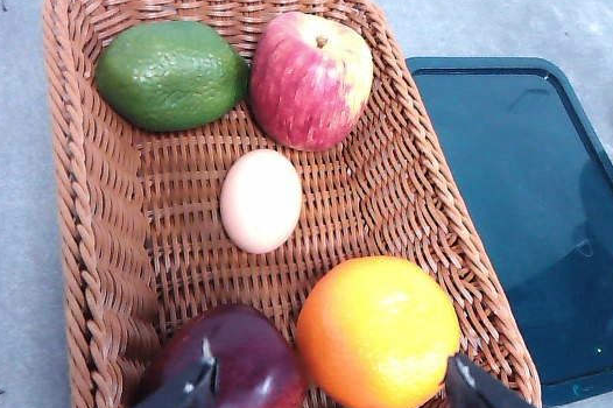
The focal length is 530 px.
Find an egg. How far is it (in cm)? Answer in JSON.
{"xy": [261, 201], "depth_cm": 27.1}
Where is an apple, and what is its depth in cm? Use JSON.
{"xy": [310, 79], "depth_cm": 28.3}
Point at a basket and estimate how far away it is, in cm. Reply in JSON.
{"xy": [101, 257], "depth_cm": 22.7}
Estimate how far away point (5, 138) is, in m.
0.303
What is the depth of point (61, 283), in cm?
27.5
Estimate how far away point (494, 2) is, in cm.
49.7
